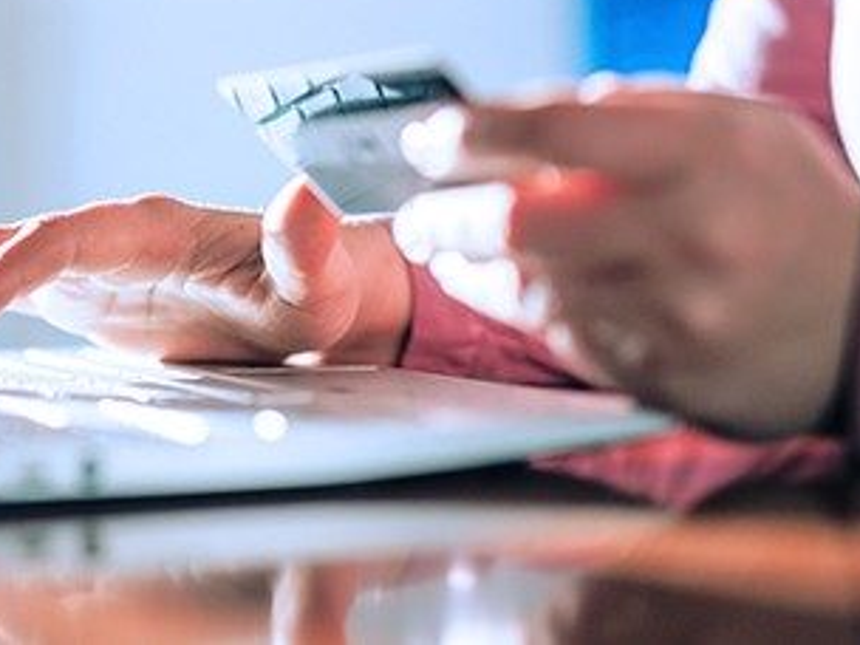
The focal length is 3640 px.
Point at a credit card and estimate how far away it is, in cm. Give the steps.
Pixel: (346, 123)
Edges: (222, 94), (459, 100)
Apparent span = √((459 - 222)² + (100 - 94)²) = 237 px
Real span ≈ 6.0 cm
Depth = focal length × real span / apparent span = 3640 × 6.0 / 237 = 92.2 cm
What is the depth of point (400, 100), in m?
0.88
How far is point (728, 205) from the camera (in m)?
0.91
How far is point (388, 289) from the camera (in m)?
1.21
